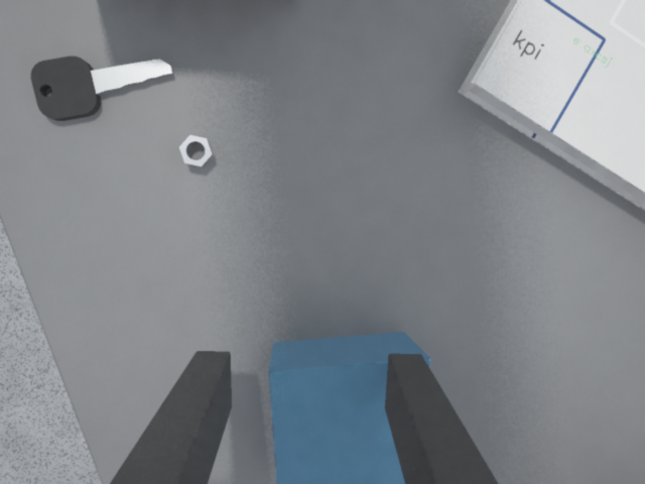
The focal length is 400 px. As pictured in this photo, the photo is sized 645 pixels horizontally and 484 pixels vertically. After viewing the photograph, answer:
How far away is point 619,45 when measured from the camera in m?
0.139

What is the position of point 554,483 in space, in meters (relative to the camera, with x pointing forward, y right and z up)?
(0.160, 0.093, -0.096)

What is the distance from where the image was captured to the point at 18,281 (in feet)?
2.587

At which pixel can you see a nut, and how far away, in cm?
(187, 147), 13.8 cm

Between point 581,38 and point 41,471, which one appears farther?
point 41,471

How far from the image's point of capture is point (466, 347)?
154 mm

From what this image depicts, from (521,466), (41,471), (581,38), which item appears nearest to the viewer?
(581,38)

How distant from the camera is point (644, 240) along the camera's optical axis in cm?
15.7

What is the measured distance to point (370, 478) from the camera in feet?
0.406

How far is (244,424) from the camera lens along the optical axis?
14.9cm

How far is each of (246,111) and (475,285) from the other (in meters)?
0.106

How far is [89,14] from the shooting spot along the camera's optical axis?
0.448ft

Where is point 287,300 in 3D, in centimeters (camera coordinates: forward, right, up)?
(14.8, -1.3, -2.2)

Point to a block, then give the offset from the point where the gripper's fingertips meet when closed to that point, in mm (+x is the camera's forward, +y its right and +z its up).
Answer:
[335, 409], offset (7, 8, -11)

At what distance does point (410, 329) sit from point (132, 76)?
0.436 feet

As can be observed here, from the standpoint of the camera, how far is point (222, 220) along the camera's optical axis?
14.4 centimetres

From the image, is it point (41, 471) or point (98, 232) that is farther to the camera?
point (41, 471)

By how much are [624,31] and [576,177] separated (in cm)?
5.1

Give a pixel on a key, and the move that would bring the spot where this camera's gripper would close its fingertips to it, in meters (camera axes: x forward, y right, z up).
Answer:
(86, 84), offset (0.019, -0.075, 0.093)

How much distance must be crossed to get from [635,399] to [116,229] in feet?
0.689
